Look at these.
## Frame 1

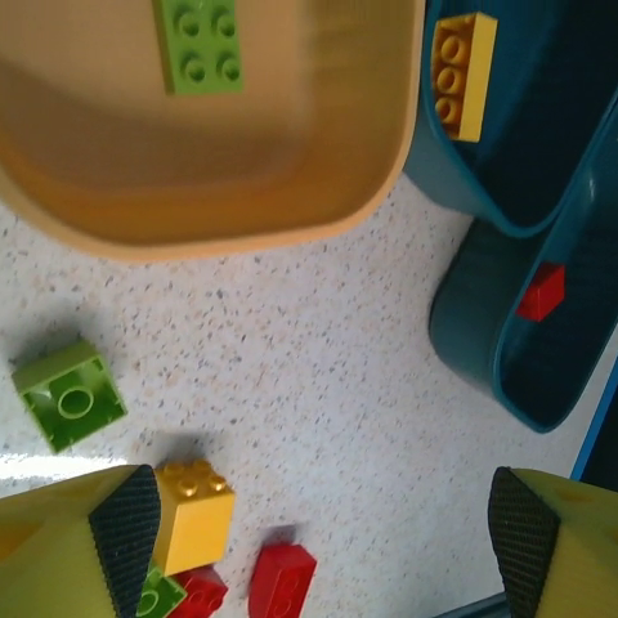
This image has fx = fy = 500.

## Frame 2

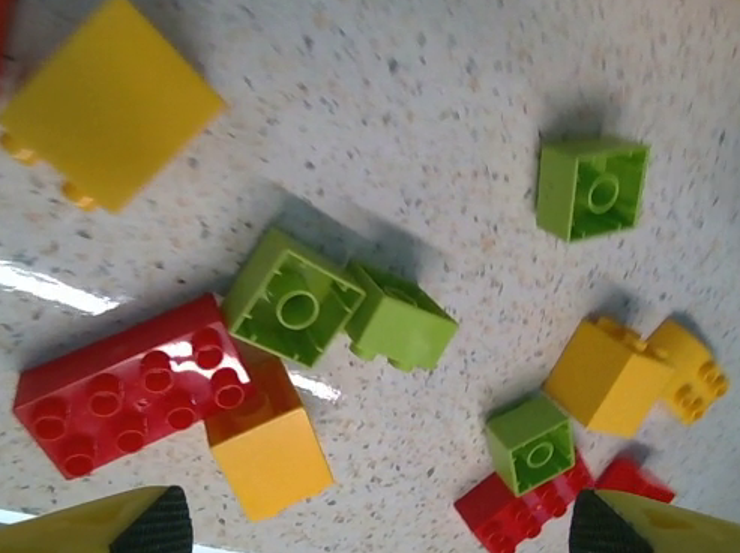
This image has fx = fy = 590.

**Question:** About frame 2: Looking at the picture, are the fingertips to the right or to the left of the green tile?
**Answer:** left

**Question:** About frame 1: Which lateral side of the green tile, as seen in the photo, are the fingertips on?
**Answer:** right

